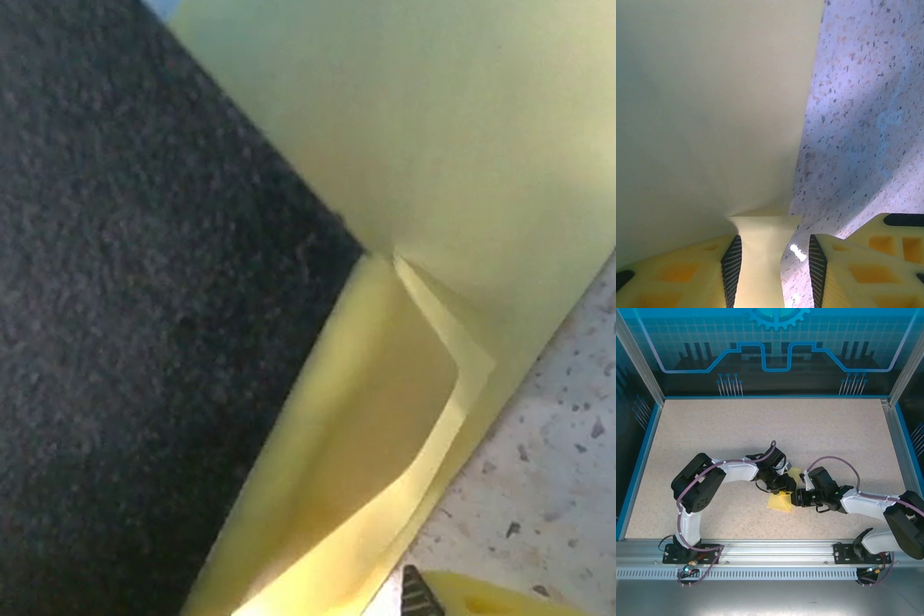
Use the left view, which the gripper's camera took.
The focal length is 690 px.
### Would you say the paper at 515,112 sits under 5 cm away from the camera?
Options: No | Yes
No

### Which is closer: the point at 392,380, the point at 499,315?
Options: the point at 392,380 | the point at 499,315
the point at 392,380

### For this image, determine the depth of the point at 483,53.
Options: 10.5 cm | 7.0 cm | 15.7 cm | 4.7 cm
10.5 cm

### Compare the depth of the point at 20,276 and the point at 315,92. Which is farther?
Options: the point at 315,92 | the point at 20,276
the point at 315,92

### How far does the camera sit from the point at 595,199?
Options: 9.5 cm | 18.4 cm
9.5 cm

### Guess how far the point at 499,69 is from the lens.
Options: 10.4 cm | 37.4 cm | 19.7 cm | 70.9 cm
10.4 cm

